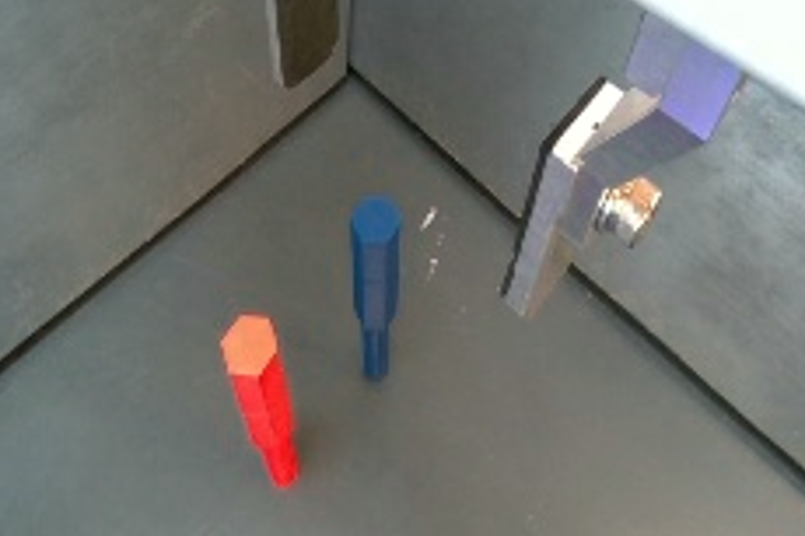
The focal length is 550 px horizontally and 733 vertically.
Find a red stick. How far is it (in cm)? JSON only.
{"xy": [264, 397], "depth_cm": 22.1}
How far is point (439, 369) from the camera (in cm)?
32.5
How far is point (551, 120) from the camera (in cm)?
35.0
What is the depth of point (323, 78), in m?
0.425
